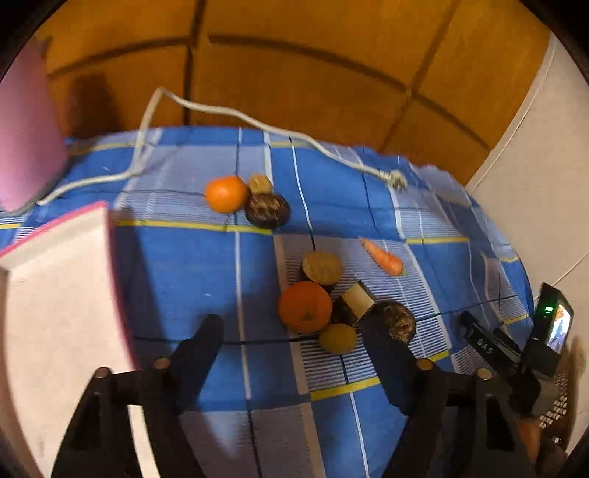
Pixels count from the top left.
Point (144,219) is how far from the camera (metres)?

0.19m.

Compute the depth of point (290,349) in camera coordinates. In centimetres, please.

16cm.

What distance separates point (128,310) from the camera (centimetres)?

14cm.

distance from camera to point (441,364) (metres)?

0.18m.

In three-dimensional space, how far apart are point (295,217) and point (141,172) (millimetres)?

201mm.

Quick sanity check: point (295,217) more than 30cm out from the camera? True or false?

False.

